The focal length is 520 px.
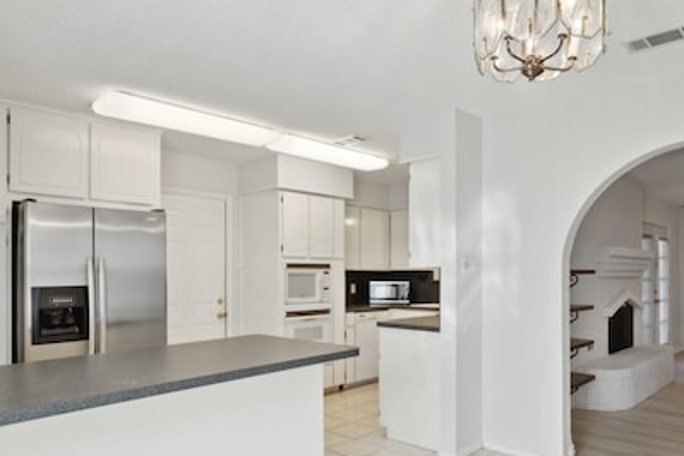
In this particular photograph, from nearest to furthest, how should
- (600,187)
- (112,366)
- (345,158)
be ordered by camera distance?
(112,366) → (600,187) → (345,158)

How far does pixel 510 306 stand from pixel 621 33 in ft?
6.02

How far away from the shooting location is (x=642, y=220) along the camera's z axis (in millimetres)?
6554

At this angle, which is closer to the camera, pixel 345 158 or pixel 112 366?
pixel 112 366

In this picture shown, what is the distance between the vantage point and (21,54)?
274 cm

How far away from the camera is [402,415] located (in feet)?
12.7

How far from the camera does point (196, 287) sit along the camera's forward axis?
4906mm

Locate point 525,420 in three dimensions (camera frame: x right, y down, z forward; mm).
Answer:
(1275, 1342, 3460)

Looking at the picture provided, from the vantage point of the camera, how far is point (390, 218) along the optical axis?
255 inches

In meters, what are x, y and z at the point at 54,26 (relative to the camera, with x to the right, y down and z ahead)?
(-1.30, -0.90, 2.46)

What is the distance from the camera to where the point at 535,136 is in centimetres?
355

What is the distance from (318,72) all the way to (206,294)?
8.99 ft

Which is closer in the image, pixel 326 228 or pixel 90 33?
pixel 90 33

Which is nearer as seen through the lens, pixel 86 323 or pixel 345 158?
pixel 86 323

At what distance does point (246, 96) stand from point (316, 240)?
2.12 metres

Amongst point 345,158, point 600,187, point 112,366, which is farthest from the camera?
point 345,158

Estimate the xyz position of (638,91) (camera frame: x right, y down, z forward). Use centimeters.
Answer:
(176, -80, 310)

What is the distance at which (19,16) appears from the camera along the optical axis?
2369mm

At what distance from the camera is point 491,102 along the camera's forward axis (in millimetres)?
3515

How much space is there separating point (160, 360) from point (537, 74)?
6.42 feet

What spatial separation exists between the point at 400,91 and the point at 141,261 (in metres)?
2.11

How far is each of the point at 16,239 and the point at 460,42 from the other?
287cm

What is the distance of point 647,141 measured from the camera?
3054 millimetres
